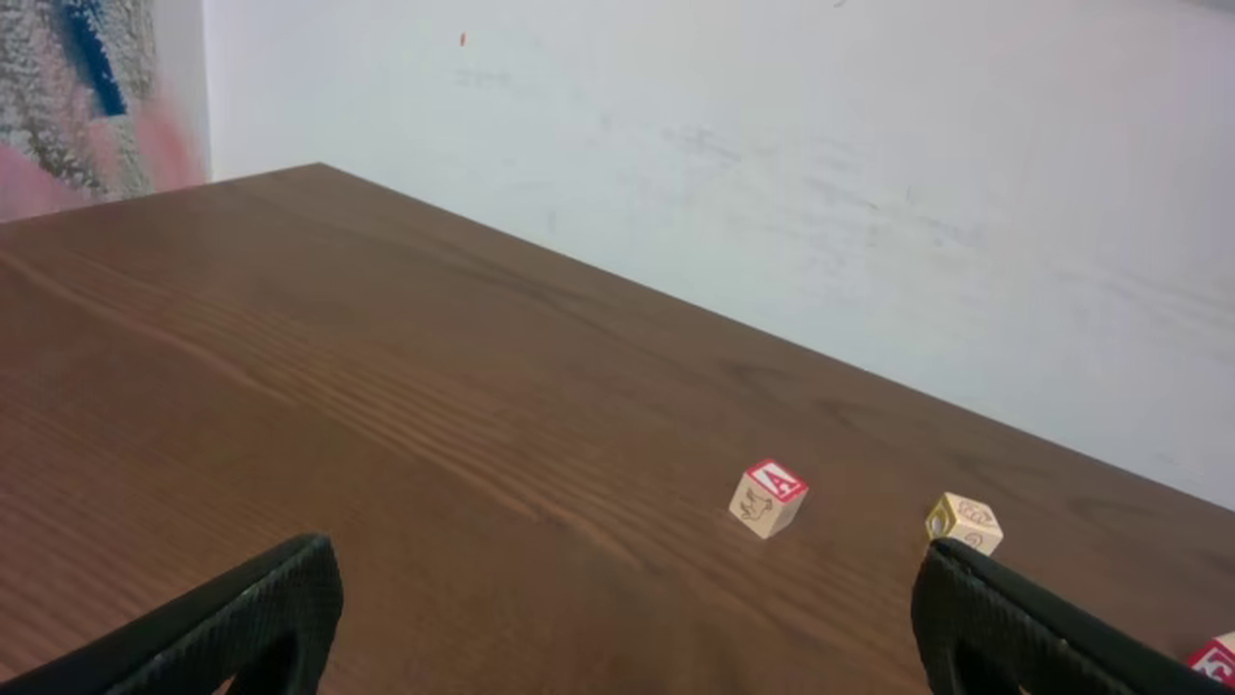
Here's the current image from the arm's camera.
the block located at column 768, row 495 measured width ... 4 cm
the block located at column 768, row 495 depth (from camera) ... 36 cm
